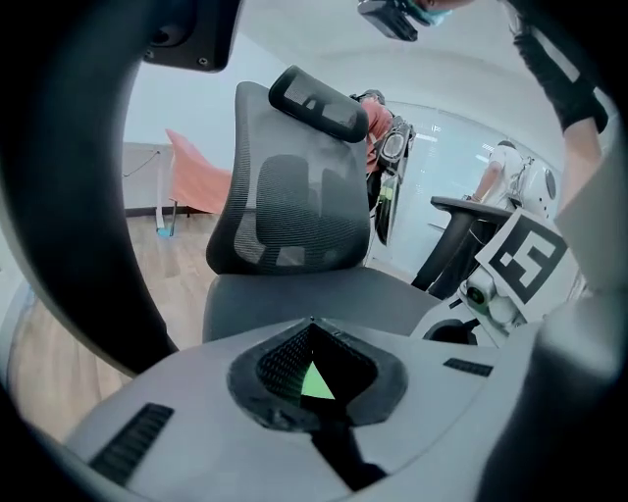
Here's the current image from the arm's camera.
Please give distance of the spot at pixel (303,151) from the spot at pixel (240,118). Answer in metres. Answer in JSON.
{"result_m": 0.188}

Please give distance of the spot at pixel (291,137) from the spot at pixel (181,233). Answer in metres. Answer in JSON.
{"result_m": 1.451}

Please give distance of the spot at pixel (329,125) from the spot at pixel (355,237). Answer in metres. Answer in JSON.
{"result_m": 0.394}

